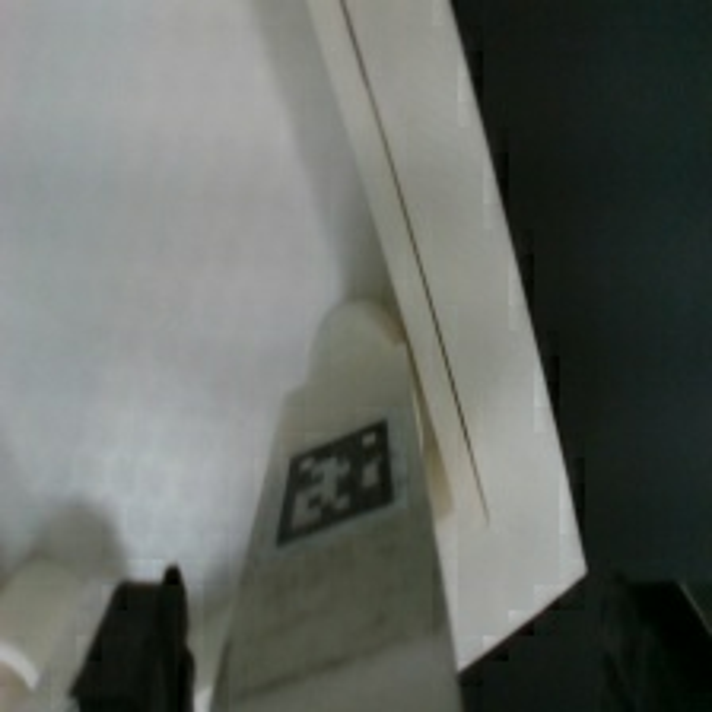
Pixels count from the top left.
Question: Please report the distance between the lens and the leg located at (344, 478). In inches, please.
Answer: 3.6 in

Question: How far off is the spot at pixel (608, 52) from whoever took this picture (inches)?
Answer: 5.4 in

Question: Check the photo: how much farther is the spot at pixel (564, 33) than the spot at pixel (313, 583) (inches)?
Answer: 2.5 in

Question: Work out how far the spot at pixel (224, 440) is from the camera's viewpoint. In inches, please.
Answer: 6.2 in

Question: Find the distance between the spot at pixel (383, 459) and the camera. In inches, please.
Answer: 3.7 in

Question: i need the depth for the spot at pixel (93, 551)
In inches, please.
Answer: 6.5 in

